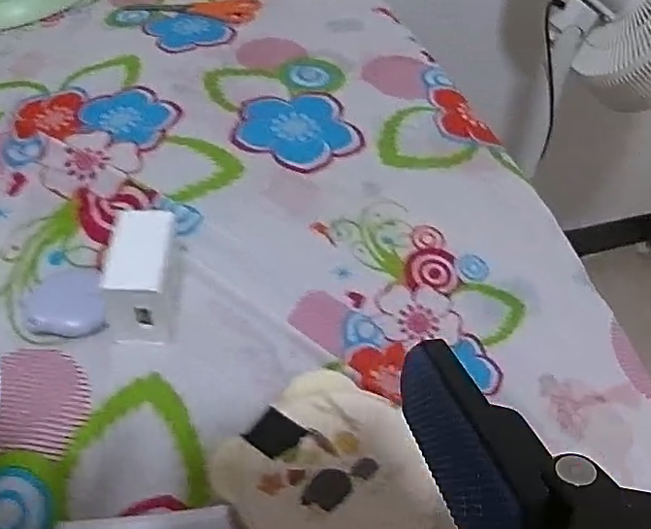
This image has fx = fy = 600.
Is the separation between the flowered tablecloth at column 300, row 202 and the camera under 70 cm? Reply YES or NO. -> YES
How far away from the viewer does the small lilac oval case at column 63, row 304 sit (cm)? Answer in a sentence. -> The small lilac oval case at column 63, row 304 is at a depth of 24.5 cm.
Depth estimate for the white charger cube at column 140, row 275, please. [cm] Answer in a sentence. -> The range from the camera to the white charger cube at column 140, row 275 is 22.8 cm.
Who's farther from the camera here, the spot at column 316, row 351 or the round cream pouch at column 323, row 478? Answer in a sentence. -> From the camera's viewpoint, the farther of the spot at column 316, row 351 and the round cream pouch at column 323, row 478 is the spot at column 316, row 351.
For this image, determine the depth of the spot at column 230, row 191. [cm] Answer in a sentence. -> The range from the camera to the spot at column 230, row 191 is 31.9 cm.
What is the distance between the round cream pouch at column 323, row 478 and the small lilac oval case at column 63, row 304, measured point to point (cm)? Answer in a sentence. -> Measured point to point, the round cream pouch at column 323, row 478 and the small lilac oval case at column 63, row 304 are 13.5 cm apart.
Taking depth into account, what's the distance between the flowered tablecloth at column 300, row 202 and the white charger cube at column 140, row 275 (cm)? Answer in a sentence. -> The flowered tablecloth at column 300, row 202 and the white charger cube at column 140, row 275 are 11.2 cm apart.
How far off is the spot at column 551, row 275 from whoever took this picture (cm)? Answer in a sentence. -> The distance from the camera to the spot at column 551, row 275 is 28.8 cm.
